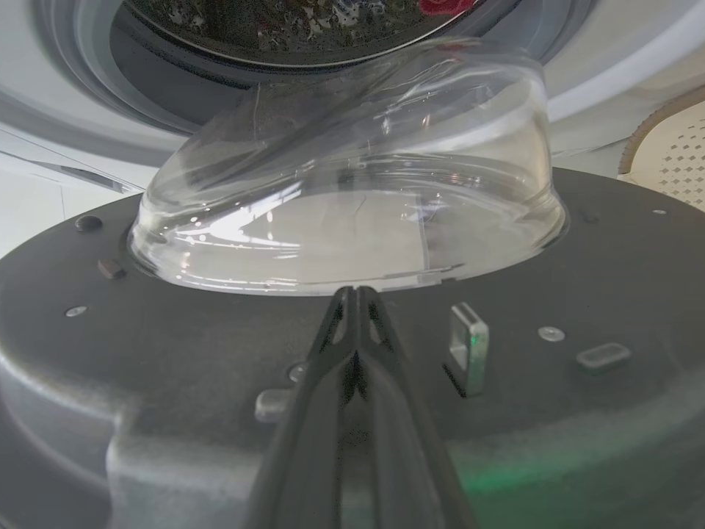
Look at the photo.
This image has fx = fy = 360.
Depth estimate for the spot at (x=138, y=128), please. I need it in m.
Maybe 0.306 metres.
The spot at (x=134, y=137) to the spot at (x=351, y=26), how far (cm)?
Around 22.3 centimetres.
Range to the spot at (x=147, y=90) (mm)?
Approximately 268 millimetres.
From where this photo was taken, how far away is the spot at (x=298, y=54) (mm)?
That's 316 millimetres.
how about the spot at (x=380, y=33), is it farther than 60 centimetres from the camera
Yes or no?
No.
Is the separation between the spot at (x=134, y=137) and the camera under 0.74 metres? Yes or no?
Yes.
